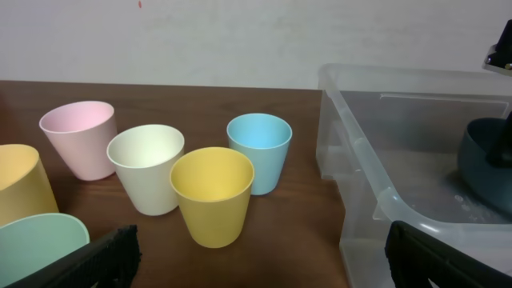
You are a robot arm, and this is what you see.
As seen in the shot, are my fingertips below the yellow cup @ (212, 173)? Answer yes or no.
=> Yes.
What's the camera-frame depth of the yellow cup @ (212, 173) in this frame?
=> 0.279 m.
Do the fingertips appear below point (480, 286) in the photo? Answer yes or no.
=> No.
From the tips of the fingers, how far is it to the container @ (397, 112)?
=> 0.356 m.
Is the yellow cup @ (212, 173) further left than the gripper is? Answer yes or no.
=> Yes.
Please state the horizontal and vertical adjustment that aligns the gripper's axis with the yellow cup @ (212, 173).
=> 0.048 m to the left / 0.078 m down.
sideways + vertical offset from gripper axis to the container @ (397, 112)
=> 0.203 m to the right / 0.051 m down.
